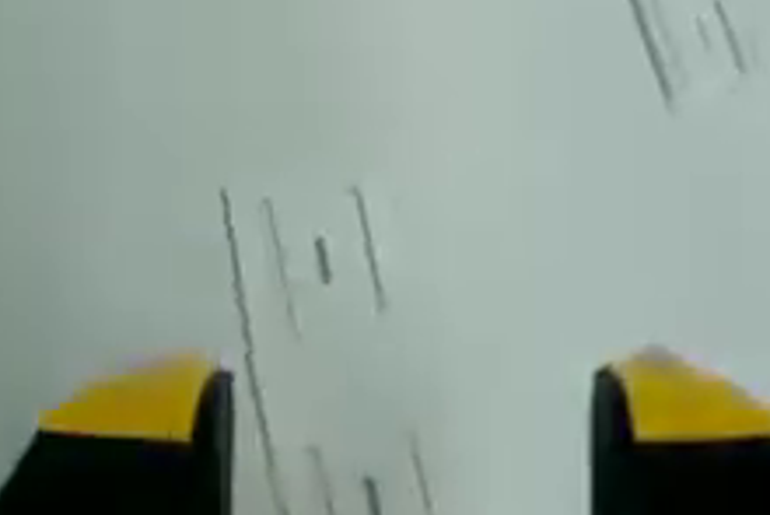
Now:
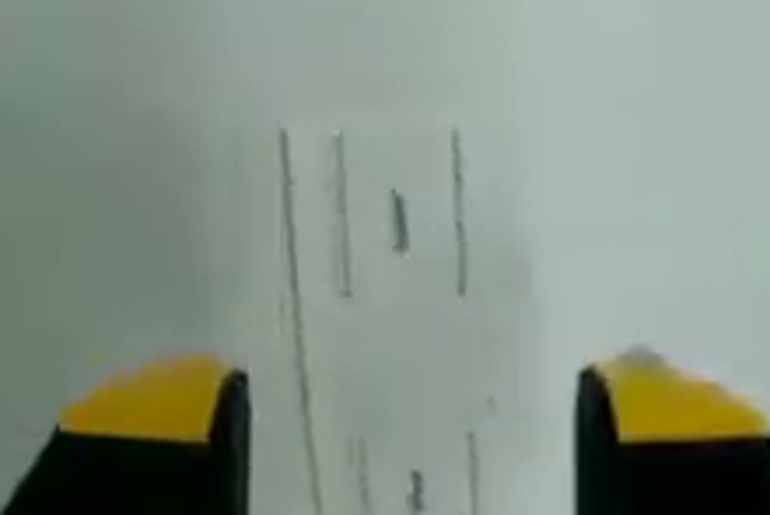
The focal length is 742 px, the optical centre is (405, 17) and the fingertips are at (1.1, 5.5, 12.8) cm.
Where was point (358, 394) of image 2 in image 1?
[307, 411]
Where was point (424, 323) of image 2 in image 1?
[354, 346]
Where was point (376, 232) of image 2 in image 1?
[305, 270]
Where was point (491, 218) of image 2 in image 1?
[399, 256]
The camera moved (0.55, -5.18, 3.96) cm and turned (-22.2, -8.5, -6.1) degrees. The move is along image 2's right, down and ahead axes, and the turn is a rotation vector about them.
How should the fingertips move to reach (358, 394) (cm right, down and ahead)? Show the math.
Match in image 1: (307, 411)
Lens distortion: large, but it mostly cancels out here
Corrected for the turn = (307, 411) rotated by (22.2, 8.5, 6.1) degrees = (401, 85)
Parallax in y = 85 - 394 = -309 px
Pixels from centre = 85 - 17 = 68 px
Depth = (focal length * move down - pixels from centre * move ahead) / parallax = (742 * (-5.18) - 68 * 3.96) / (-309) = (-3843.56 - 269.28) / (-309) = -4112.84 / (-309) = 13.3 cm
Right of the camera ~ -0.9 cm
Down from the camera ~ 7.4 cm
From the fingertips = (right, down, depth) - fingertips = (-0.9, 7.4, 13.3) - (1.1, 5.5, 12.8) = (-2.0, 1.9, 0.5) cm
Would the fingertips close on that exact spot? no
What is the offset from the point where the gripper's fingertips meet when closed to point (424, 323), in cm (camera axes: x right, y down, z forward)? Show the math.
Match in image 1: (354, 346)
Lens distortion: large, but it mostly cancels out here
Corrected for the turn = (354, 346) rotated by (22.2, 8.5, 6.1) degrees = (448, 38)
Parallax in y = 38 - 323 = -285 px
Pixels from centre = 38 - 17 = 21 px
Depth = (focal length * move down - pixels from centre * move ahead) / parallax = (742 * (-5.18) - 21 * 3.96) / (-285) = (-3843.56 - 83.16) / (-285) = -3926.72 / (-285) = 13.8 cm
Right of the camera ~ 0.4 cm
Down from the camera ~ 6.0 cm
From the fingertips = (right, down, depth) - fingertips = (0.4, 6.0, 13.8) - (1.1, 5.5, 12.8) = (-0.7, 0.5, 1.0) cm
Would the fingertips close on that exact spot? maybe
